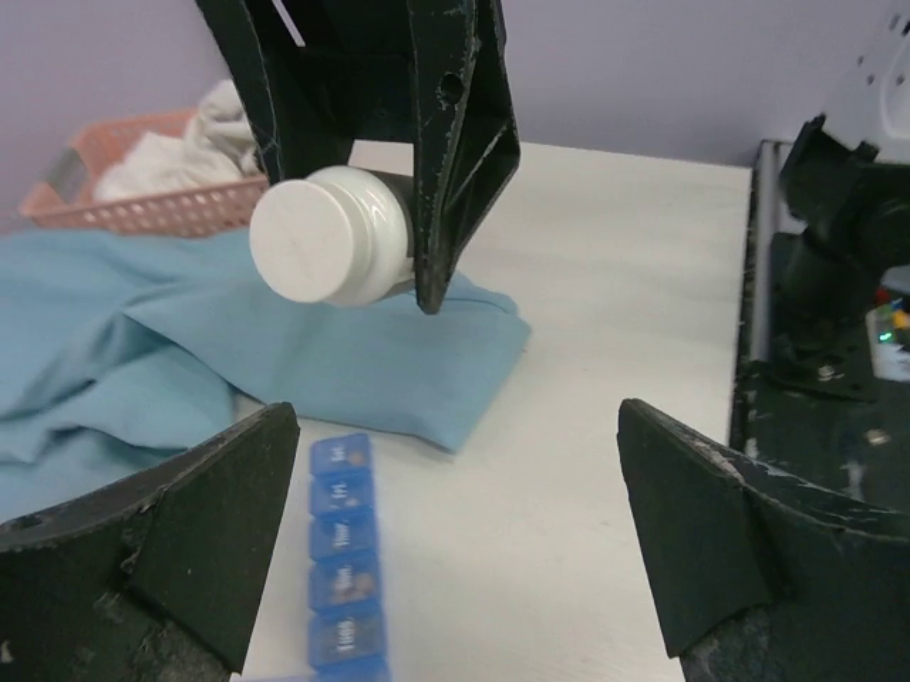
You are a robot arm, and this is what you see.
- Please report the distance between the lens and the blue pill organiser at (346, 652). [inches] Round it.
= 11
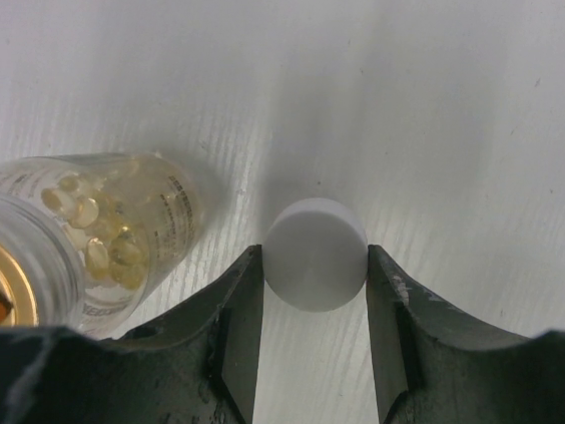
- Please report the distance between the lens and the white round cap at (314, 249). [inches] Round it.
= 5
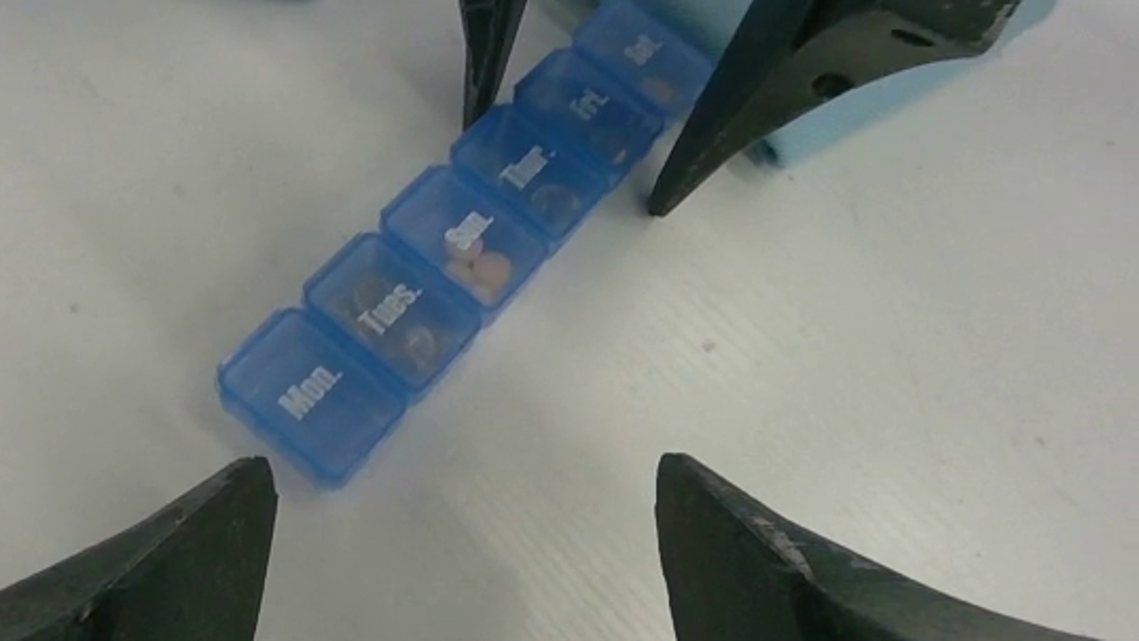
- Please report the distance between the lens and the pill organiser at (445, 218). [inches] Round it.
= 8
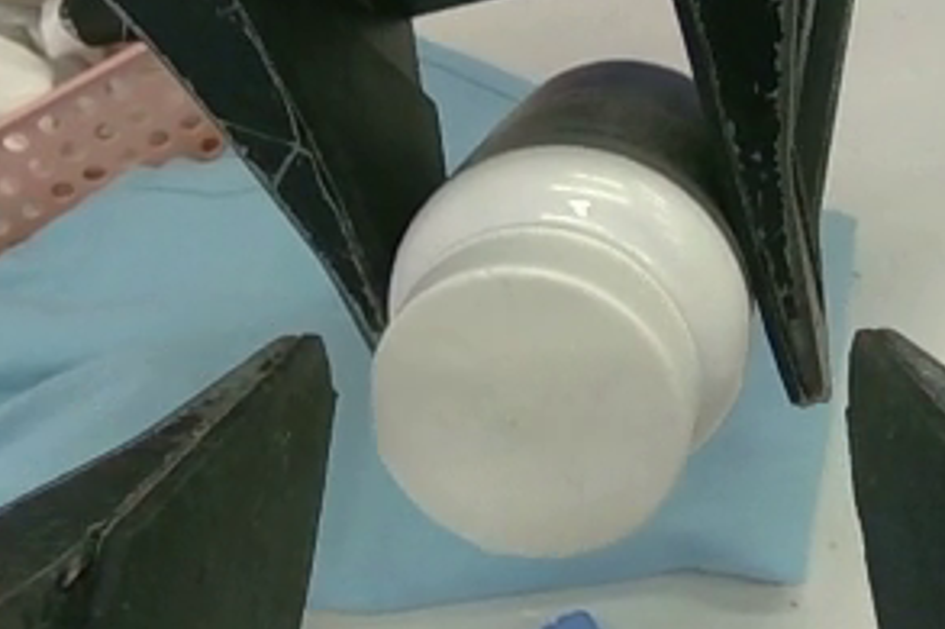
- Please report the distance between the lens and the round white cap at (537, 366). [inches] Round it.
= 6
